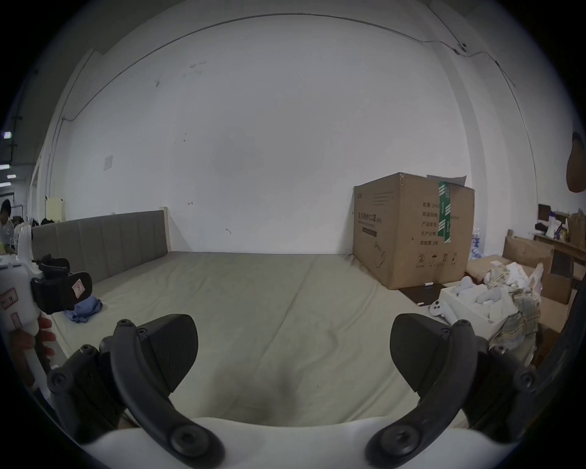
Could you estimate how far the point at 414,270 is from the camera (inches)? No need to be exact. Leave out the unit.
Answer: 25
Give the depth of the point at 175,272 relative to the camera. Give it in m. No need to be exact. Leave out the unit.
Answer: 0.81
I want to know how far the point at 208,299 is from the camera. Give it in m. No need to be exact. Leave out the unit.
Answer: 0.58
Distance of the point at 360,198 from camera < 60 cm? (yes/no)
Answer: No.
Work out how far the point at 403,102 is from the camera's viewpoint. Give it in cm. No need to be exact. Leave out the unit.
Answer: 102
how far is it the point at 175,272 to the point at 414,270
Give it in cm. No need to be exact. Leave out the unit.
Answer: 121
